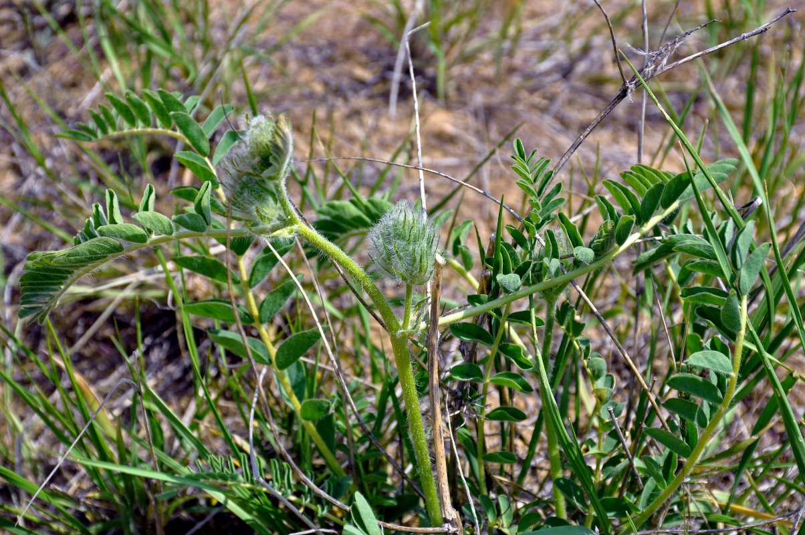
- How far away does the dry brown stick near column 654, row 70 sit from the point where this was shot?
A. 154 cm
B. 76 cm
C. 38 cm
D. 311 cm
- C. 38 cm
